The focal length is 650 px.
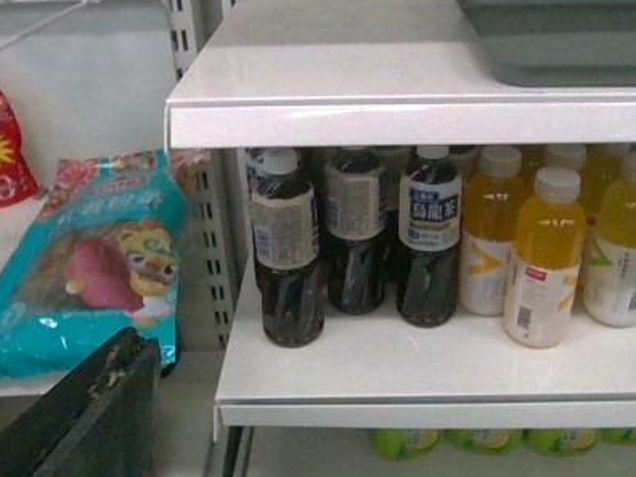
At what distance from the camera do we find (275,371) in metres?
0.659

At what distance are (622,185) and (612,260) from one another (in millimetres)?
77

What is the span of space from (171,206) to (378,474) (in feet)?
1.420

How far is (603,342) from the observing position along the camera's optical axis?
2.170 ft

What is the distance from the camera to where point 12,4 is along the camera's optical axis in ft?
2.497

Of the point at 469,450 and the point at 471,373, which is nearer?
the point at 471,373

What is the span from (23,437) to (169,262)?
0.601 meters

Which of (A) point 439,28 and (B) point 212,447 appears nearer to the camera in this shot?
(A) point 439,28

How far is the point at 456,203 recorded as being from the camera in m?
0.621

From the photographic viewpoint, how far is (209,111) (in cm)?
46.3

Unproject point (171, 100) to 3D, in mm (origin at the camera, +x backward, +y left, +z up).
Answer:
(-476, 108, 103)

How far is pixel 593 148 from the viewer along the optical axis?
0.640 metres

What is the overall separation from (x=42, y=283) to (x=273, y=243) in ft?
0.755

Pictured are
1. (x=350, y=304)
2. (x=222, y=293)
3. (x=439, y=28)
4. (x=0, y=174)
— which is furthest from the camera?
(x=222, y=293)

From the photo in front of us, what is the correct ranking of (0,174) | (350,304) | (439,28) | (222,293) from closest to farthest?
(439,28)
(350,304)
(0,174)
(222,293)

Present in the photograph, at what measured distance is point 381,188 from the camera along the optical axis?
642 mm

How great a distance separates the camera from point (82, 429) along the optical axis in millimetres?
81

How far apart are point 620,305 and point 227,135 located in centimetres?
44.8

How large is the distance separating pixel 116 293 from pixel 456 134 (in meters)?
0.354

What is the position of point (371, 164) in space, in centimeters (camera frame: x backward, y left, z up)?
(-63.4, -5.3, 7.4)

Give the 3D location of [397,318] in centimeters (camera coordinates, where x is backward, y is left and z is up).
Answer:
(-71.0, -8.7, -8.6)

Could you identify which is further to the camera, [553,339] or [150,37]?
[150,37]

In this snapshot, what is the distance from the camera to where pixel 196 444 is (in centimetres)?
91.5
